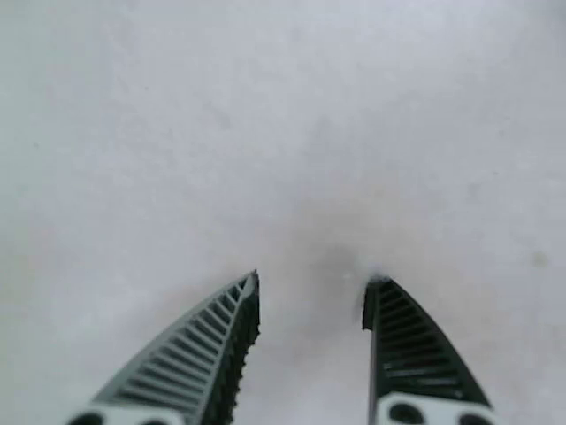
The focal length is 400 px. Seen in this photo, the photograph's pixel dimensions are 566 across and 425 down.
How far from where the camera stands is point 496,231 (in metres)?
0.12

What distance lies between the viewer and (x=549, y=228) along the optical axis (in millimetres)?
116

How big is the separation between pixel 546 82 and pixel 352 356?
9.6 cm

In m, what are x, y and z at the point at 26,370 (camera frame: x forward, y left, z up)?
(0.136, 0.083, -0.055)

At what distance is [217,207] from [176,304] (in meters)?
0.03

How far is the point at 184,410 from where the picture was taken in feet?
0.30

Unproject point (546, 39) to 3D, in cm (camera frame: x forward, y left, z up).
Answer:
(10.2, -7.0, 4.3)

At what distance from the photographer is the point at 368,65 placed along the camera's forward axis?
105 mm

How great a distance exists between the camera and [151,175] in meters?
0.12

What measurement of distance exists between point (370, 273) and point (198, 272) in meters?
0.05

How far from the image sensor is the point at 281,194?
0.378 ft

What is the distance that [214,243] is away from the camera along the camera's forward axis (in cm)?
12.0

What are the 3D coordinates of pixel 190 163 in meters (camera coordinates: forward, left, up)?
(0.113, 0.024, 0.013)

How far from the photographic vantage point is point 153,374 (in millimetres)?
102

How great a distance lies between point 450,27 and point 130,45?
0.08 m

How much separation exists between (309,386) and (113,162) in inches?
3.70

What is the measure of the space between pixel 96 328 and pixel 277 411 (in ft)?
0.21

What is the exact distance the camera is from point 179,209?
0.12m
